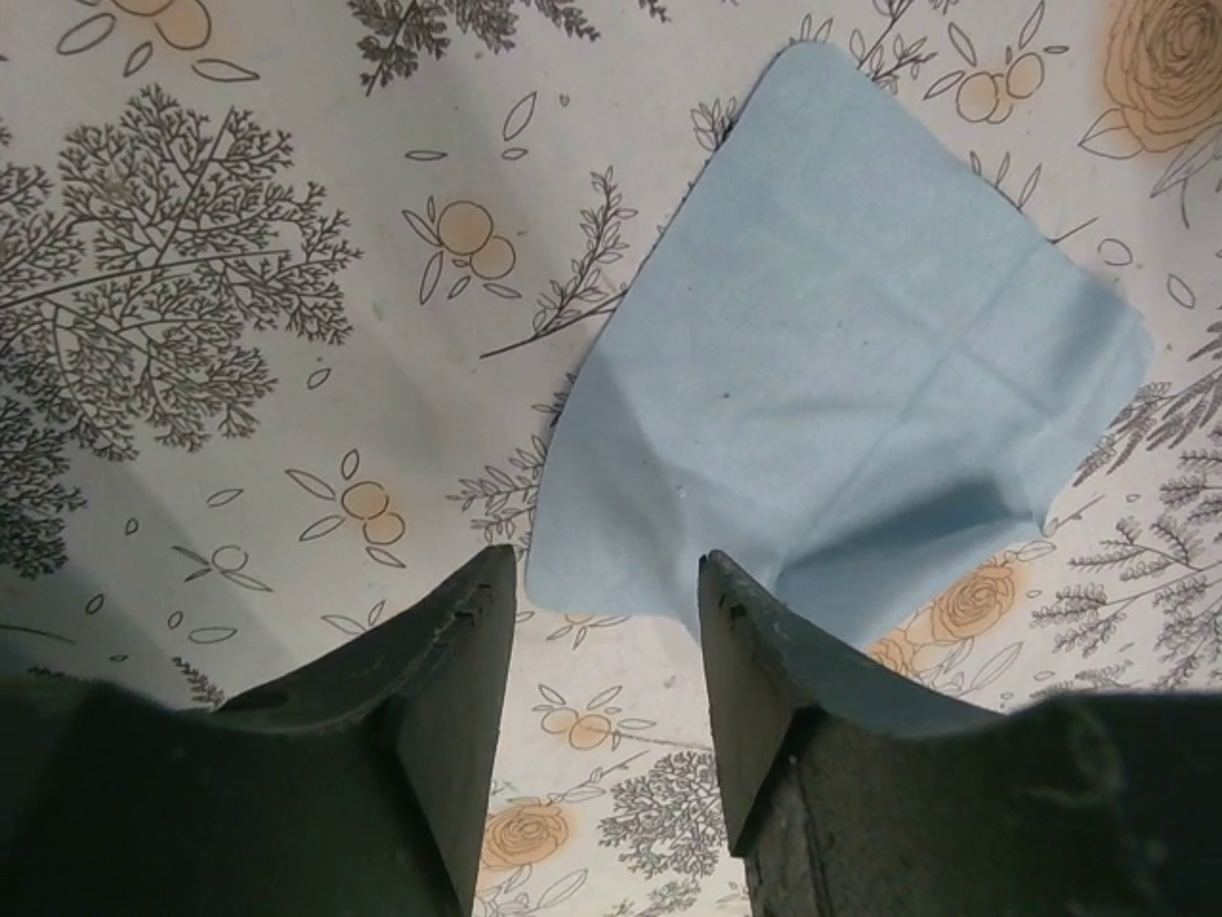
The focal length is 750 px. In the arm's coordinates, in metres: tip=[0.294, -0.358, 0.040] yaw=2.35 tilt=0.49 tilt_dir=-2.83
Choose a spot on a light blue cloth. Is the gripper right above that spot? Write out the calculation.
Light blue cloth: at (850, 381)
Going straight down, the gripper lands at: (580, 506)
Gap right in the image ≈ 0.063 m
Gap up in the image ≈ 0.027 m
Image right, in the arm's axes = (cos(yaw), sin(yaw)) = (cos(2.35), sin(2.35)) = (-0.703, 0.711)
Image up, in the arm's axes = (-sin(yaw), cos(yaw)) = (-0.711, -0.703)
Move = gap right × image right + gap up × image up = 0.063 × (-0.703, 0.711) + 0.027 × (-0.711, -0.703) = (-0.063, 0.026) m
Goal = tip + move = (0.294, -0.358) + (-0.063, 0.026) = (0.231, -0.332) m
Length of the move = √((-0.063)² + 0.026²) = 0.068 m
Lined up (within 0.02 m)? 0.068 ≥ 0.02, so no
